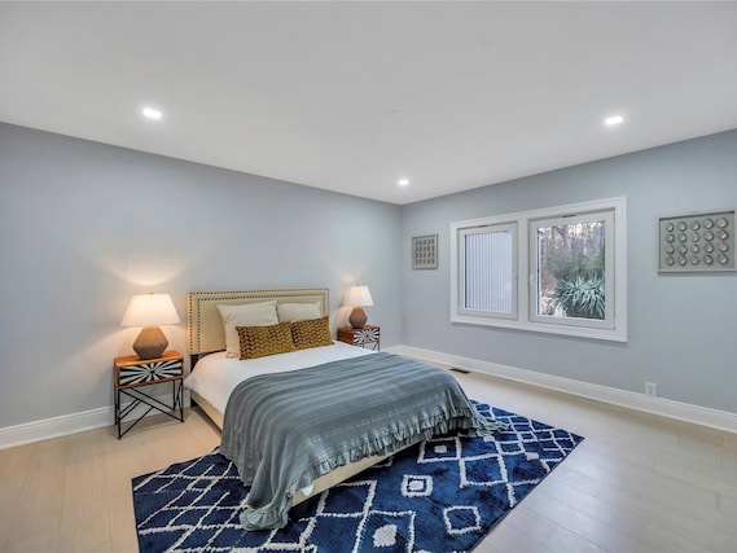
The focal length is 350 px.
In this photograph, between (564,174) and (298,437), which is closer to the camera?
(298,437)

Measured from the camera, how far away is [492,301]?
451 cm

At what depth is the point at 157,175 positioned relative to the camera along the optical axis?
3454 millimetres

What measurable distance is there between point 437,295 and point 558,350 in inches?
71.6

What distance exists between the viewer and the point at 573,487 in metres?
2.09

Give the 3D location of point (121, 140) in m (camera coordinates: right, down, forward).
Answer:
(-2.13, -1.18, 3.11)

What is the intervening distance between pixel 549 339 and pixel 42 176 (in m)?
5.02

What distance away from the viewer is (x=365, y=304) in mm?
4685

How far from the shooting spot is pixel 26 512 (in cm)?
201

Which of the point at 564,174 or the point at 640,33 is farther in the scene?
the point at 564,174

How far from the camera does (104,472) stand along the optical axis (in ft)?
7.91

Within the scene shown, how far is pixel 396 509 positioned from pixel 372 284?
11.6ft

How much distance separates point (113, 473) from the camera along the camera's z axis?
239 cm

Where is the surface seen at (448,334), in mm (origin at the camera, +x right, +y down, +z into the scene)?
(1159, 829, 4937)

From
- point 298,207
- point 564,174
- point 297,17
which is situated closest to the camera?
point 297,17

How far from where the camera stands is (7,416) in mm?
2808

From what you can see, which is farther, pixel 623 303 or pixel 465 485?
pixel 623 303

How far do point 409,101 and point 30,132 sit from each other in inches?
119

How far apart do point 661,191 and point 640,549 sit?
2.88 meters

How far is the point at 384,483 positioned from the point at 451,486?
416 millimetres

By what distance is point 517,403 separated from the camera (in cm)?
344

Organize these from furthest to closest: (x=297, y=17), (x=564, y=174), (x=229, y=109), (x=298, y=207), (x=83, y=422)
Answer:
(x=298, y=207)
(x=564, y=174)
(x=83, y=422)
(x=229, y=109)
(x=297, y=17)

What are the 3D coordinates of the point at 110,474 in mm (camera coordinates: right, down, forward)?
(-1694, 1307, 2378)
